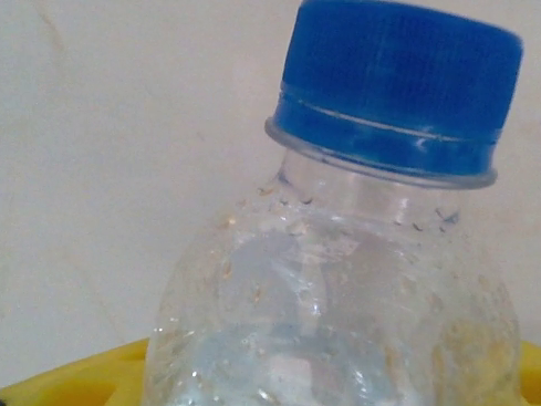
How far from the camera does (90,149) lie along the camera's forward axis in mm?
177

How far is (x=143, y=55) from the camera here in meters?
0.164

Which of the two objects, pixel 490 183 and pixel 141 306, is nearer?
pixel 490 183

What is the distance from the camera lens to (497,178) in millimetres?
137

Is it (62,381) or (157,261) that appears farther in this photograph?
(157,261)

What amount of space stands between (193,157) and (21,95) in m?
0.078

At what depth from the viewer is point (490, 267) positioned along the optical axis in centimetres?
14.3

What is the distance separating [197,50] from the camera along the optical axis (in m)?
0.158

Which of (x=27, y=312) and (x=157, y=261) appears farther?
(x=27, y=312)

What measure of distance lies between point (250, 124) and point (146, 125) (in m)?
0.041

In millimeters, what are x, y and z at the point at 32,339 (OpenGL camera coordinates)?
(-105, -60, -202)

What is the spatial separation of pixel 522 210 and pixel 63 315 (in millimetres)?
187

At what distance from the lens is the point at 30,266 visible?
19.5cm

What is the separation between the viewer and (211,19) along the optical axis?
15.4 centimetres

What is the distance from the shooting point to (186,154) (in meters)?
0.166

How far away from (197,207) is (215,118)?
3.4cm

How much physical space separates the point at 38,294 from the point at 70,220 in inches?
1.53

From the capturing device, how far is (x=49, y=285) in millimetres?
194

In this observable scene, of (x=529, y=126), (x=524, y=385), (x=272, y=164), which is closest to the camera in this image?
(x=524, y=385)

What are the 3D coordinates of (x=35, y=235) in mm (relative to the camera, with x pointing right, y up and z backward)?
(-99, -13, -191)

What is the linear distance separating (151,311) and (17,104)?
0.328 ft

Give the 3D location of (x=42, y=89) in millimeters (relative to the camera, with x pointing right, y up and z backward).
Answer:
(-90, 45, -178)

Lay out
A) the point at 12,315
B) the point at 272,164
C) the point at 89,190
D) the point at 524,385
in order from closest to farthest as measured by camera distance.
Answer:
the point at 524,385
the point at 272,164
the point at 89,190
the point at 12,315
